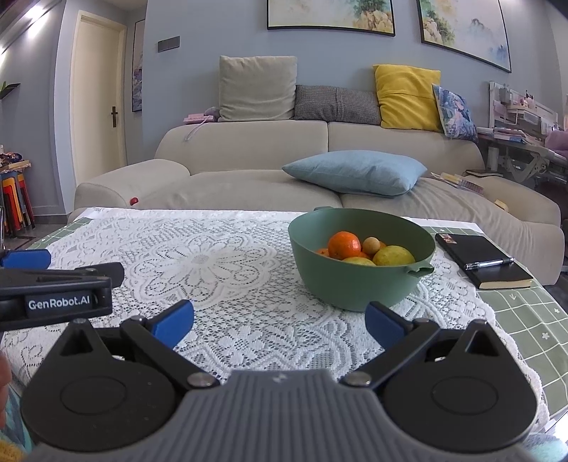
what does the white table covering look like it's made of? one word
Lace
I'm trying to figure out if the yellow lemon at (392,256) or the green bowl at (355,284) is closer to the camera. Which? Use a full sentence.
The nearer to the camera, of the yellow lemon at (392,256) and the green bowl at (355,284), is the green bowl.
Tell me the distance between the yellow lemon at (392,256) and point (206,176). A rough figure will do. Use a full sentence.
The distance separating the yellow lemon at (392,256) and point (206,176) is roughly 99 centimetres.
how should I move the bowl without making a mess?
Grip it firmly by the rim and keep it level so the fruit doesn't roll out.
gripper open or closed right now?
Open, jaws apart
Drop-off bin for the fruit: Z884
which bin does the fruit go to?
The fruit goes to bin Z884.
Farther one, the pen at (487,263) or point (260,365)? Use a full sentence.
In this photo, of the pen at (487,263) and point (260,365), the more distant one is the pen at (487,263).
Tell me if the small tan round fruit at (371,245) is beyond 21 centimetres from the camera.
Yes
